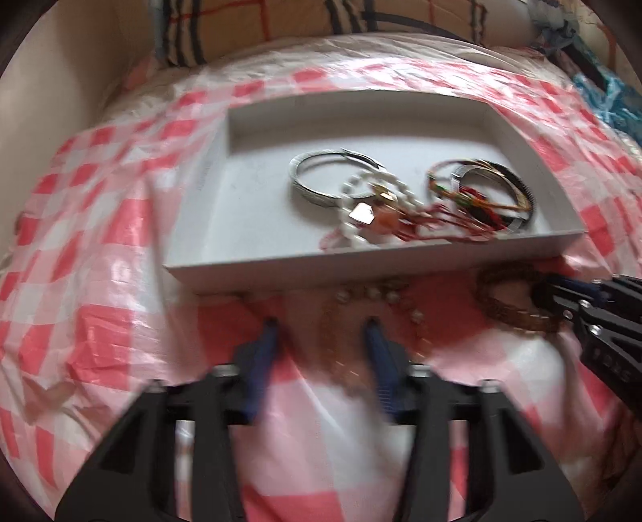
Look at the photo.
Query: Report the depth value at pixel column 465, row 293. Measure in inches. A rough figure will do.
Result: 5 inches
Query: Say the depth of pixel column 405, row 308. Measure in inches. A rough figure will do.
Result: 5 inches
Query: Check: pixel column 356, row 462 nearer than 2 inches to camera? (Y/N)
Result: N
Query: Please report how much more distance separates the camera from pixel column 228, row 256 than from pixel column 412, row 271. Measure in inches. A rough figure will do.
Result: 1 inch
